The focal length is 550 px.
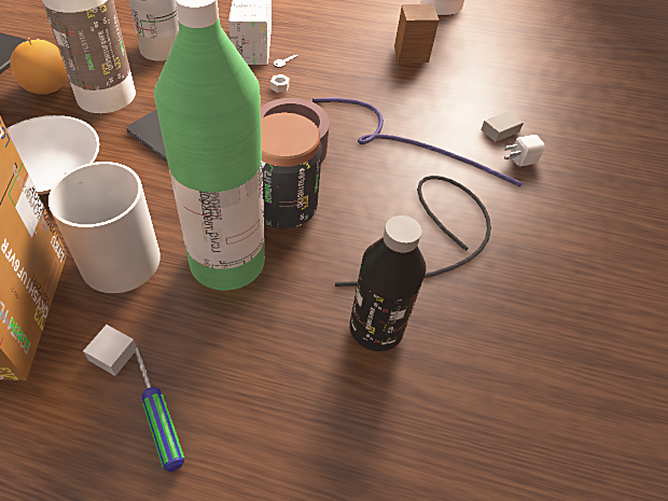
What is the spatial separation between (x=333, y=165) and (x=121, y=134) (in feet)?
1.000

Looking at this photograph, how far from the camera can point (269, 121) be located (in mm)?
608

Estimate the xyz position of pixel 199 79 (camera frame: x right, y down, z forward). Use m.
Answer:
(-0.102, -0.130, 0.407)

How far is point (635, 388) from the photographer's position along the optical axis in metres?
0.571

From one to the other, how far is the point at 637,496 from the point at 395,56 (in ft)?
2.273

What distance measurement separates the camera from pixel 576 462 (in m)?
0.519

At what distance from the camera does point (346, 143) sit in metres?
0.770

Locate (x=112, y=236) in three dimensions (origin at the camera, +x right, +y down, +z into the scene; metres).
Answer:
(-0.218, -0.014, 0.519)

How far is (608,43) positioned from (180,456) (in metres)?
0.949

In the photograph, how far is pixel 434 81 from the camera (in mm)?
879

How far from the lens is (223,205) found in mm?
496

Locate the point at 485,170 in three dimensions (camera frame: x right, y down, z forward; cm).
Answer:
(20.0, -10.7, 75.2)

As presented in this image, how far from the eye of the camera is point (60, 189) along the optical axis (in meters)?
0.537

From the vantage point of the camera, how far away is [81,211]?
0.580 metres

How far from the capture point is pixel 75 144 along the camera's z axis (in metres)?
0.715

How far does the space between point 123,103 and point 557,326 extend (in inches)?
25.52
